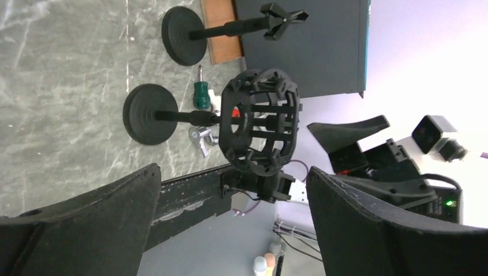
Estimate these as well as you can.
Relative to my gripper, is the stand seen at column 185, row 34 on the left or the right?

Left.

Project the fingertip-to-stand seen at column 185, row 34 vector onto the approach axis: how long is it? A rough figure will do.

373 mm.

